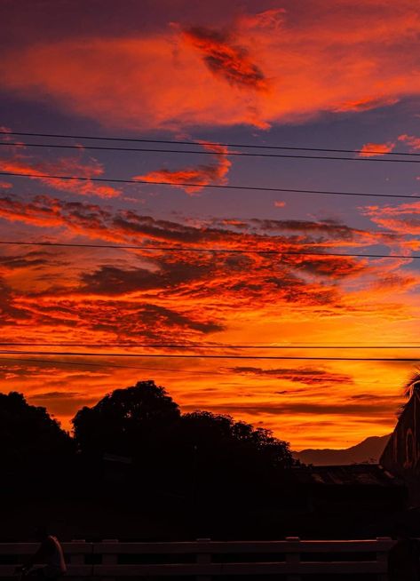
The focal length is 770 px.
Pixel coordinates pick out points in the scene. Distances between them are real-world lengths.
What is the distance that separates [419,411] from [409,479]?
5066 millimetres

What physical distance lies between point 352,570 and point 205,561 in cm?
359

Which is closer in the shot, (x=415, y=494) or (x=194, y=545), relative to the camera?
(x=194, y=545)

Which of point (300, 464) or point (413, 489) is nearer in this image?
point (413, 489)

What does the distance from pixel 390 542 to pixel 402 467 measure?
114 feet

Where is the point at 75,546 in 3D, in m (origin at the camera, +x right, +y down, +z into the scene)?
(-3.18, 6.08, 18.38)

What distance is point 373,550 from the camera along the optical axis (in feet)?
62.2

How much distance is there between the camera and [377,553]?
62.5 ft

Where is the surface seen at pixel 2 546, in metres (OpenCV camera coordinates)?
(-4.93, 6.08, 18.38)

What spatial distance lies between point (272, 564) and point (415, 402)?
32343 mm

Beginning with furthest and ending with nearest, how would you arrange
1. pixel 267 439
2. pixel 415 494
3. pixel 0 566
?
pixel 267 439 → pixel 415 494 → pixel 0 566

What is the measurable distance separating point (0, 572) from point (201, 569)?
4656 millimetres

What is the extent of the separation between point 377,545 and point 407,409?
3355 centimetres

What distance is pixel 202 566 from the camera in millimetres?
18422

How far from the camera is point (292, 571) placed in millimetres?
18609

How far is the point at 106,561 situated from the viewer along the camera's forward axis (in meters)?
18.4

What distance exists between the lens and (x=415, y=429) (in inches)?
1925

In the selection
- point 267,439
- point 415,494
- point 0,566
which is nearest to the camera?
point 0,566

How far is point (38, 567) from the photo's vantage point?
59.2 ft

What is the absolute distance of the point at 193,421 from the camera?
55.2 meters

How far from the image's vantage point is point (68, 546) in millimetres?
18391

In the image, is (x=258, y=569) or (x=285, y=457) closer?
(x=258, y=569)

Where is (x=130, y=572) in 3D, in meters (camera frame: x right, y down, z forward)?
(-1.86, 6.65, 18.25)
